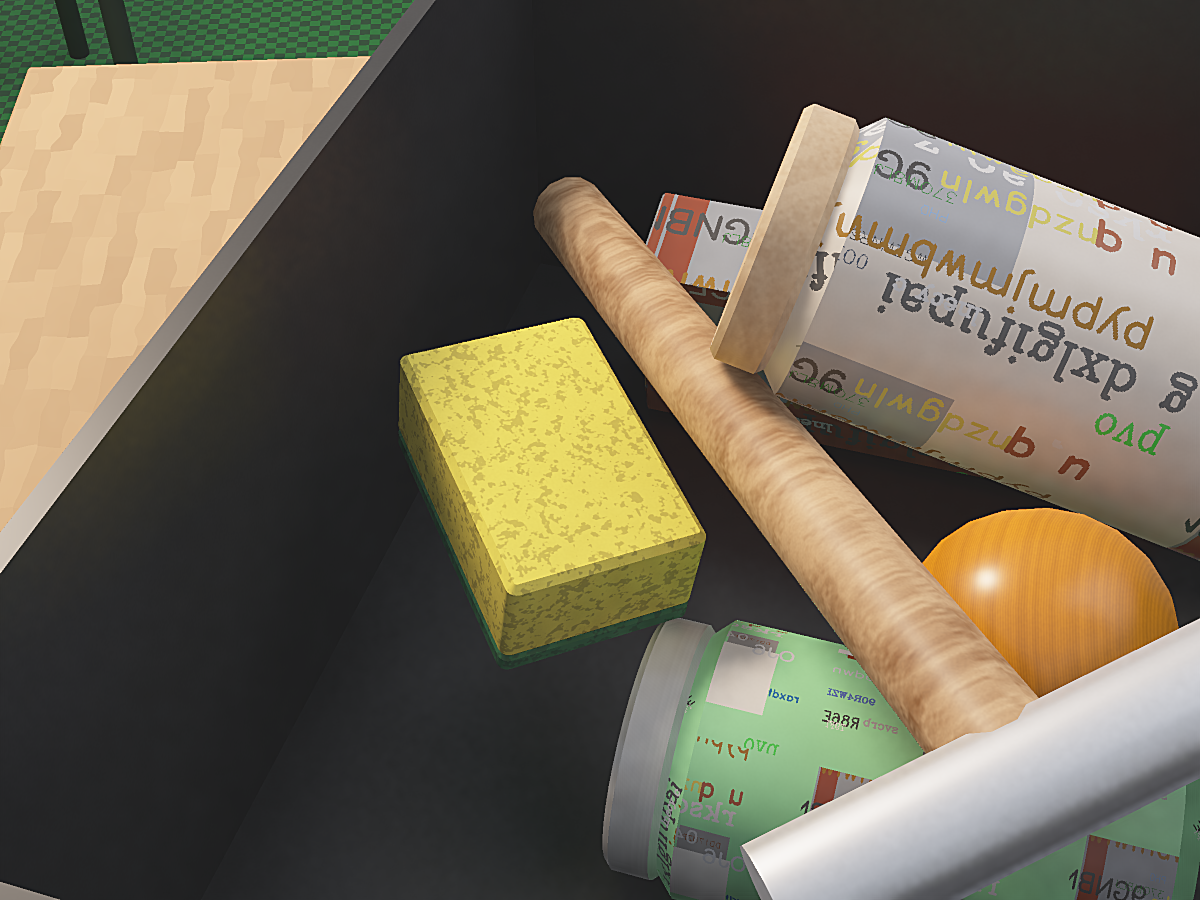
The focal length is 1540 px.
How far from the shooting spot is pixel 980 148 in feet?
1.808

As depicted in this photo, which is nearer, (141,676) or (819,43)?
(141,676)

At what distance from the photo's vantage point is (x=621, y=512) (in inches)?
15.81

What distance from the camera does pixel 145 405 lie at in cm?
35.1

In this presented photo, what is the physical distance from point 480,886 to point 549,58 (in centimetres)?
30.4

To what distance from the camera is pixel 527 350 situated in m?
0.436

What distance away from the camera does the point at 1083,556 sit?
0.340 metres

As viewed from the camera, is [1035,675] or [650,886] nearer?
[1035,675]

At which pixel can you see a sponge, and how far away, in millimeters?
(546, 491), 403 millimeters

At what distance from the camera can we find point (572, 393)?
427 millimetres

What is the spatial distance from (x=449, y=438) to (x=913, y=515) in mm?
205

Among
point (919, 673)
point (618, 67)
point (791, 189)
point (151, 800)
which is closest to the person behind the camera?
point (919, 673)

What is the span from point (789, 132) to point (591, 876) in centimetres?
28.0

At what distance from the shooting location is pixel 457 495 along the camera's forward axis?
406mm

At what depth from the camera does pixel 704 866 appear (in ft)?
1.298

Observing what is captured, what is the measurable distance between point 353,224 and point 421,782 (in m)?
0.169

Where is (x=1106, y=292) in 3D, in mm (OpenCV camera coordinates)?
(118, -37, 360)

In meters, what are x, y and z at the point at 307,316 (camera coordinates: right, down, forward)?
(-0.081, -0.037, 0.428)
